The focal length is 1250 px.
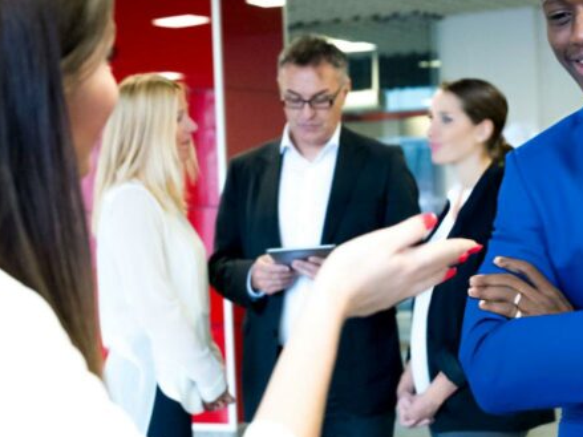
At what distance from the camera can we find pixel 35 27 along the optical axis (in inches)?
36.6

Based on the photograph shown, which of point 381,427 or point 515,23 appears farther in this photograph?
point 515,23

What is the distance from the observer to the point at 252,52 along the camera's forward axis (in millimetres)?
7712

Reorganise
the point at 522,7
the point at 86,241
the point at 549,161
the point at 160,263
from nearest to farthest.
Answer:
the point at 86,241
the point at 549,161
the point at 160,263
the point at 522,7

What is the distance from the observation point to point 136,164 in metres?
3.35

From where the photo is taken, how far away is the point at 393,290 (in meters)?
1.10

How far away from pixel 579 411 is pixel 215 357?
1793 millimetres

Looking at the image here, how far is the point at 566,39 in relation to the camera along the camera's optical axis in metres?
1.70

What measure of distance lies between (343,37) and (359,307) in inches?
458

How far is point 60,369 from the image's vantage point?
85 centimetres

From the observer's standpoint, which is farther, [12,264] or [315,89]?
[315,89]

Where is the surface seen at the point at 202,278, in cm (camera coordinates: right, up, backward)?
(-24, -16, -338)

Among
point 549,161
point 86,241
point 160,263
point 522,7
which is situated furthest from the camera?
point 522,7

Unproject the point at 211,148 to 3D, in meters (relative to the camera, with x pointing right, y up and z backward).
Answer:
(-0.48, 0.42, -7.49)

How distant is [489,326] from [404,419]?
138cm

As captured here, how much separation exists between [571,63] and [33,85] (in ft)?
3.21

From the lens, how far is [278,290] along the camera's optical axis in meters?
3.25

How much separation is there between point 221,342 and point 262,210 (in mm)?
4095

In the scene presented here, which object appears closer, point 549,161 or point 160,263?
point 549,161

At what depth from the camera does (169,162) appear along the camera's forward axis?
11.0 feet

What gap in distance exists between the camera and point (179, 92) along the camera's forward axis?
3454 millimetres

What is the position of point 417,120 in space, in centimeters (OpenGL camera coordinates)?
(128, 100, -1270)

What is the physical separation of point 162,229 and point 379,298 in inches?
89.1
